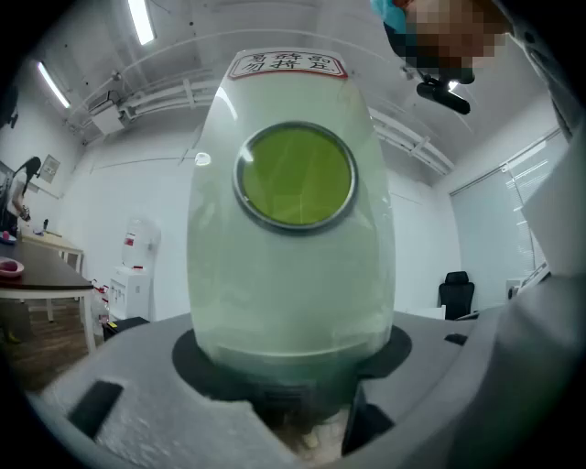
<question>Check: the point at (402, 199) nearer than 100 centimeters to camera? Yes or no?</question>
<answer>no</answer>
